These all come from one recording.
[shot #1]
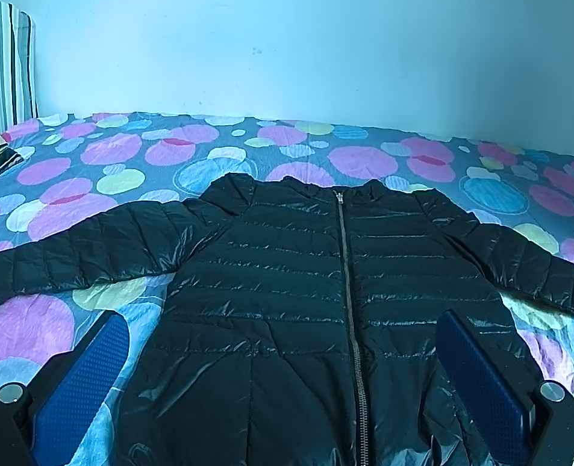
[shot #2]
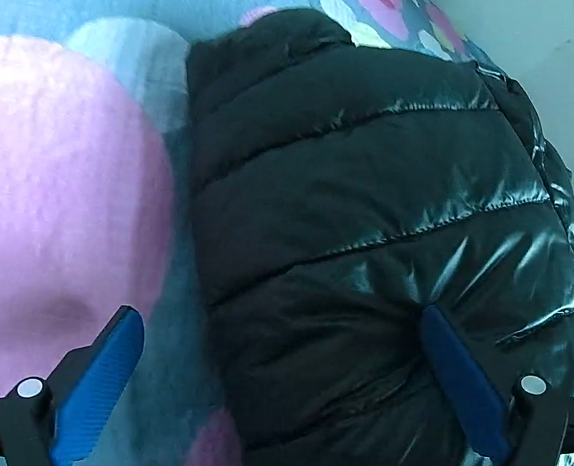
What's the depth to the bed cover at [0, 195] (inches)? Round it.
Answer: 5
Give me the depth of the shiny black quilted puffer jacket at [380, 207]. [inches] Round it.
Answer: 5
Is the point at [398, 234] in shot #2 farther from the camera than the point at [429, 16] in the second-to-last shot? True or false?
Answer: False
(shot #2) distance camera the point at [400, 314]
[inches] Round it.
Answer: 4
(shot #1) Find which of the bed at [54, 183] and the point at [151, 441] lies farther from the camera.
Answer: bed at [54, 183]
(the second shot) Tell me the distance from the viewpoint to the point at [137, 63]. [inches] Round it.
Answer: 7
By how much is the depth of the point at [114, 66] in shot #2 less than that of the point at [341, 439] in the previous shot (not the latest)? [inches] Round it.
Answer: 3
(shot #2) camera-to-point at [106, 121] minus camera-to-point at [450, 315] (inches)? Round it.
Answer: 2
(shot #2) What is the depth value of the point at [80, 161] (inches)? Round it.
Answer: 6
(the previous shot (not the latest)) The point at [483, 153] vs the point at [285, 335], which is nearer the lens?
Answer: point at [285, 335]
